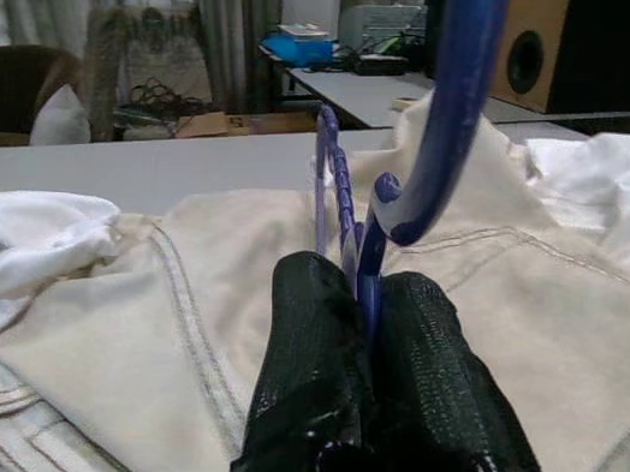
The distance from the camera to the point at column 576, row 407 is 0.182 m.
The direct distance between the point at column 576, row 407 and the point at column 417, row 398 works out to 0.154 m.
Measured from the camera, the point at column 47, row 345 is 0.210 m away.
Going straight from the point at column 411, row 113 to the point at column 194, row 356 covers 0.207 m.
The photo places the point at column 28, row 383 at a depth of 0.195 m.
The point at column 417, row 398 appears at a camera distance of 0.062 m.
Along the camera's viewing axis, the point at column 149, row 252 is 0.261 m out.
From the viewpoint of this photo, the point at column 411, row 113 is 0.319 m away.
